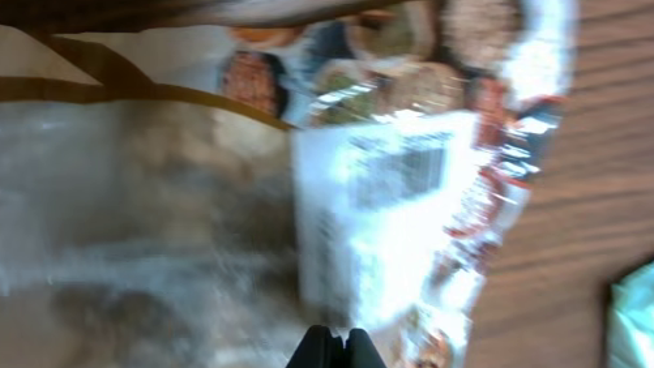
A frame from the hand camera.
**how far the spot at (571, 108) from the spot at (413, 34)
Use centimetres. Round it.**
7

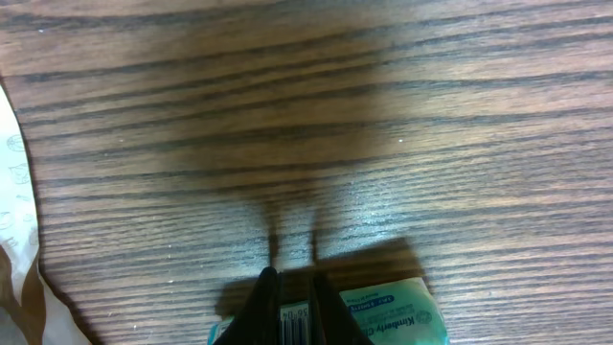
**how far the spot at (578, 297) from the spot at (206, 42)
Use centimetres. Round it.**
15

